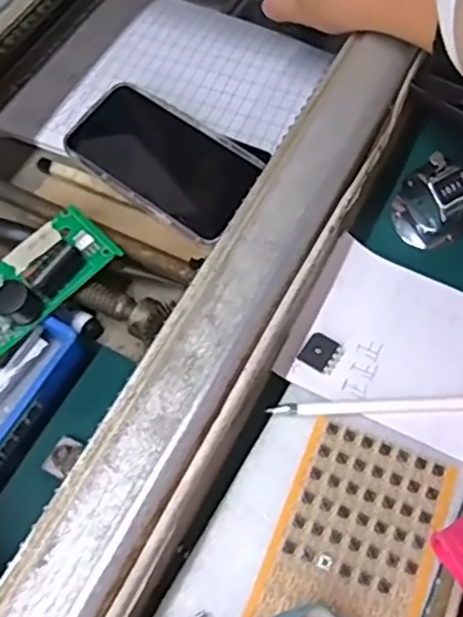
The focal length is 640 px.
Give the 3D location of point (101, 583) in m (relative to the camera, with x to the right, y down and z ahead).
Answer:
(-0.058, 0.125, 0.307)

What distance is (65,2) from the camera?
526 millimetres

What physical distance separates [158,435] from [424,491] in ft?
0.51

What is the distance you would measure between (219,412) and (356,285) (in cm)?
13.3

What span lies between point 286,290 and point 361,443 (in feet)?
0.33

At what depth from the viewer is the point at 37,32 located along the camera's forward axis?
1.689 feet

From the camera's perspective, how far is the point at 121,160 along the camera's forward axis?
92.6 cm

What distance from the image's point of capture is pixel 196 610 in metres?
0.35

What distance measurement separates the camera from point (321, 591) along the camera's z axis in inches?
13.62

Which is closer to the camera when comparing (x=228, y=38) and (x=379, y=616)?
(x=379, y=616)

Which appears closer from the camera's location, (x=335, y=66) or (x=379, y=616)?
(x=379, y=616)

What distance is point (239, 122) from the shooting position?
55.5cm

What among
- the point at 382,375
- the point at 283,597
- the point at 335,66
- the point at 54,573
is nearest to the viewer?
the point at 54,573

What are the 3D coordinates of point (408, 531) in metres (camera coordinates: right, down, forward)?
(0.099, 0.124, 0.352)

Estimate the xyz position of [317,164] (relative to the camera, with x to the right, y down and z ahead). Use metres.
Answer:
(0.053, -0.089, 0.387)

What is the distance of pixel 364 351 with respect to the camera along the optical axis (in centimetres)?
39.8

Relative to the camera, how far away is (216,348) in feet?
1.14

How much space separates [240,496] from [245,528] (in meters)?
0.02

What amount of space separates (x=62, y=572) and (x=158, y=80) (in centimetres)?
43.1

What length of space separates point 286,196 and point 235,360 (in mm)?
106

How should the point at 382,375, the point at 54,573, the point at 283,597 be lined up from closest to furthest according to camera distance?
the point at 54,573 < the point at 283,597 < the point at 382,375

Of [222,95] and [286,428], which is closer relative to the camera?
[286,428]

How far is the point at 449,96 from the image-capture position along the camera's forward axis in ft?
1.30
